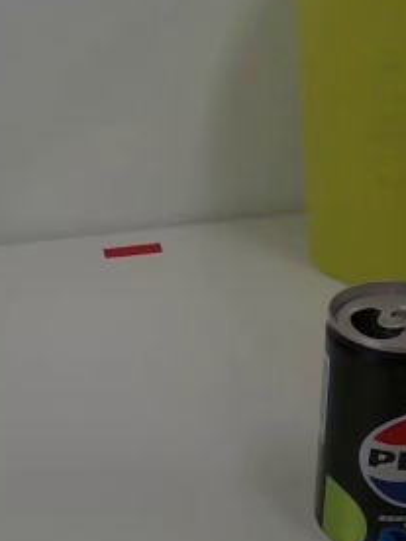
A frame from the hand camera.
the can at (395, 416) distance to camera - 287 millimeters
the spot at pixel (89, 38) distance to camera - 585 millimeters
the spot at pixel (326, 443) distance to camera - 314 millimeters
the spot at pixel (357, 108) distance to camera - 489 millimeters
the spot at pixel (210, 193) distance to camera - 659 millimeters
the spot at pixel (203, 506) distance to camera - 351 millimeters
